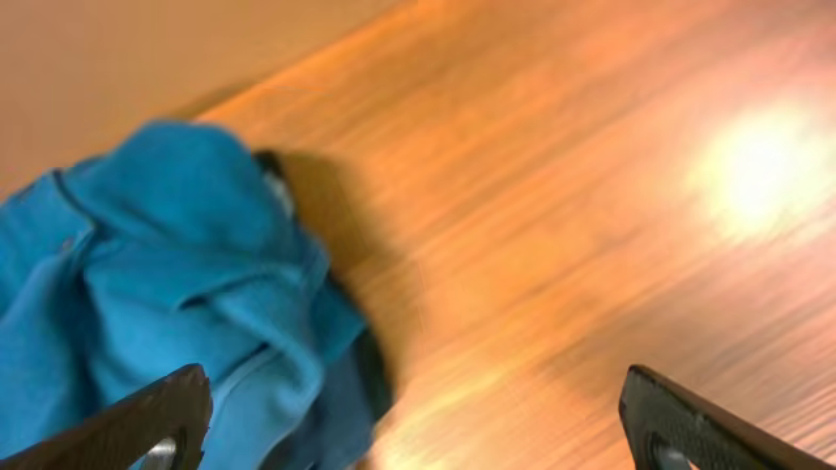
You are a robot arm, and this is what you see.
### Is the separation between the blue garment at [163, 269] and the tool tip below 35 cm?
yes

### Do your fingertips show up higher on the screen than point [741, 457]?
yes

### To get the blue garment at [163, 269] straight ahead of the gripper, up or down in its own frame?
down

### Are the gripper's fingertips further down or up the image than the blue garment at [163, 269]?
down

